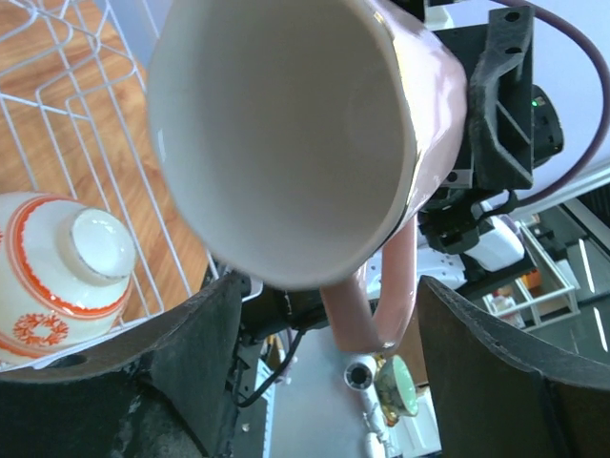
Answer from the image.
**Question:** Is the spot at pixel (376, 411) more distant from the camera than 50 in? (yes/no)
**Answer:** No.

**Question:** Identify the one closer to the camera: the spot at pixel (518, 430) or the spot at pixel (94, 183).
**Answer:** spot at pixel (518, 430)

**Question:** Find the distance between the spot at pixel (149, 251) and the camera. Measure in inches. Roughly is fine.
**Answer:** 17

